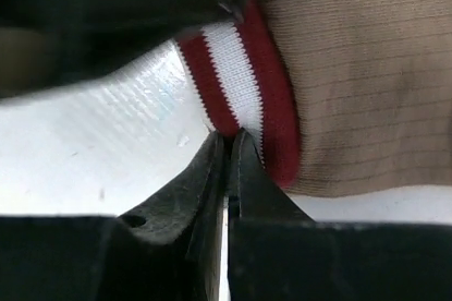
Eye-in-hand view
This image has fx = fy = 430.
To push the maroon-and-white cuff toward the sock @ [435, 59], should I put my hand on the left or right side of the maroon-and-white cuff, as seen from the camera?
left
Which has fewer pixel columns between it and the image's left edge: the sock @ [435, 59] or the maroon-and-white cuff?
the maroon-and-white cuff
